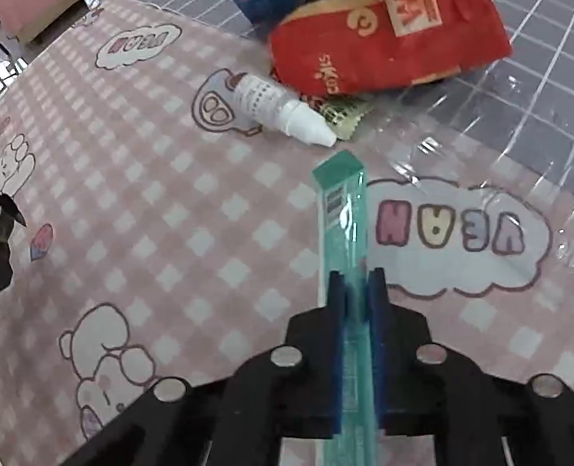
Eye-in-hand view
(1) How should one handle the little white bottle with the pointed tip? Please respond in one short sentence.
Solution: Grip it gently around its body, taking care not to squeeze it.
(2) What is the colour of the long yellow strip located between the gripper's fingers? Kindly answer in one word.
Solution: Green
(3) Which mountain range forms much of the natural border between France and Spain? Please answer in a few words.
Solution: The Pyrenees
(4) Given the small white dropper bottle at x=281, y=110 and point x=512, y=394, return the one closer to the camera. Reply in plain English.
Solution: Looks like point x=512, y=394.
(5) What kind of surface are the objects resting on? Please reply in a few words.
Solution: A patterned, checked cloth or mat
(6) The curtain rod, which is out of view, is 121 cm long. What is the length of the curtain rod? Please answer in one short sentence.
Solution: The curtain rod is 121 cm long.
